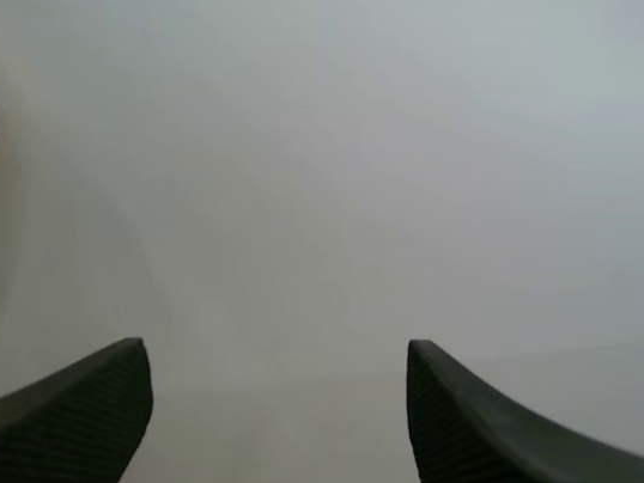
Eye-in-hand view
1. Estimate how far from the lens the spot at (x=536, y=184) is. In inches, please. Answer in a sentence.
The estimated depth of the spot at (x=536, y=184) from the camera is 11.9 in.
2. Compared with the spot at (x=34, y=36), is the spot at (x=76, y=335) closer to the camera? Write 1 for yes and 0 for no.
0
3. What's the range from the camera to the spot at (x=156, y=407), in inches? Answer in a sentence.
From where the picture was taken, the spot at (x=156, y=407) is about 14.3 in away.
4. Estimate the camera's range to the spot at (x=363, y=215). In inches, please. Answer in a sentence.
Seen from the camera, the spot at (x=363, y=215) lies at a depth of 12.3 in.
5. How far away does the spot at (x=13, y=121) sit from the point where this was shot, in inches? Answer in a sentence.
The distance between the lens and the spot at (x=13, y=121) is 12.0 in.
